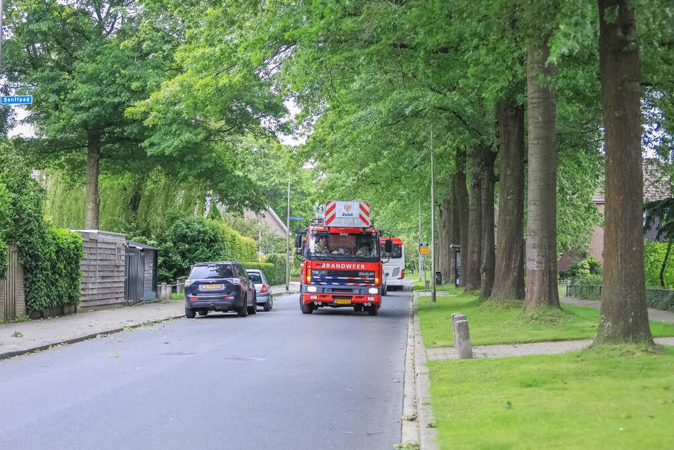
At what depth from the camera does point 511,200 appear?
22806 mm

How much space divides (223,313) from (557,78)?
18447mm

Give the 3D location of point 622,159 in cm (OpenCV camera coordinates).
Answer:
(377, -86, 1151)

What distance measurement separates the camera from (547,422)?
7.56 m

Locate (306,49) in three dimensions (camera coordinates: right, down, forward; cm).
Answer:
(-69, -399, 1985)

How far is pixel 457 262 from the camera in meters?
50.7

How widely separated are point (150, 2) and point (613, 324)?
706 inches

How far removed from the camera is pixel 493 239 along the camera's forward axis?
28.6 metres

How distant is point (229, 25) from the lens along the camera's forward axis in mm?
21555

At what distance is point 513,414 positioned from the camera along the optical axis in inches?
315

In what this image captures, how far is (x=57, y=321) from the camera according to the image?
23291 millimetres

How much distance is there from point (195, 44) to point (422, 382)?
45.2ft

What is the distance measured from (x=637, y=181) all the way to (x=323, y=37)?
10.7 m

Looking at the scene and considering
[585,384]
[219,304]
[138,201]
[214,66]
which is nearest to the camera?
[585,384]

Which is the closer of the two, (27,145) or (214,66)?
(214,66)

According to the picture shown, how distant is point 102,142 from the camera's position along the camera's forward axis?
36.8 meters

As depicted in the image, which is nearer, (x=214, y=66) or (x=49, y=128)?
(x=214, y=66)

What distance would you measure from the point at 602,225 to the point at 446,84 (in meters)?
22.5

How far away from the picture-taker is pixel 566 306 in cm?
2628

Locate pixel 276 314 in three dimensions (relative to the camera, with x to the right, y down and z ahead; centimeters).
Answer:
(-212, 311, 3049)

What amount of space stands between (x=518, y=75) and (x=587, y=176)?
1658cm

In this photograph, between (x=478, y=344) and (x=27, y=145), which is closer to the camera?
(x=478, y=344)

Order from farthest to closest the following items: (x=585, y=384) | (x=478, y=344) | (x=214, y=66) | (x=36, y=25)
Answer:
(x=36, y=25) > (x=214, y=66) > (x=478, y=344) > (x=585, y=384)
